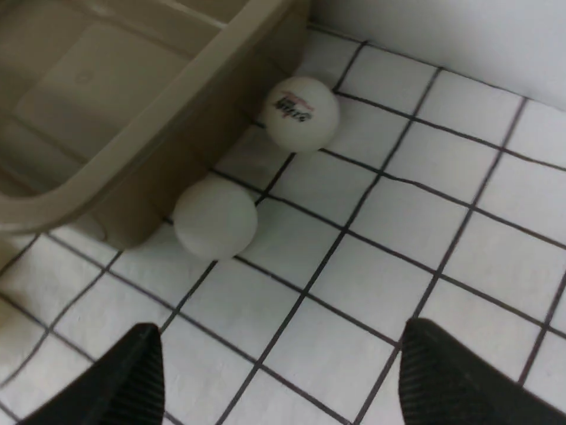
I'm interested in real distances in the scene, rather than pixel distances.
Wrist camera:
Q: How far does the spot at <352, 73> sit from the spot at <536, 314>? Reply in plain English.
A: approx 0.168 m
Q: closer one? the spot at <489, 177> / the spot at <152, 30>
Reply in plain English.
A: The spot at <489, 177>, it seems.
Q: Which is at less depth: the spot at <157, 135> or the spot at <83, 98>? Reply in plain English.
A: The spot at <157, 135> is closer to the camera.
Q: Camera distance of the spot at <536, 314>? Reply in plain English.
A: Looks like 0.235 m.
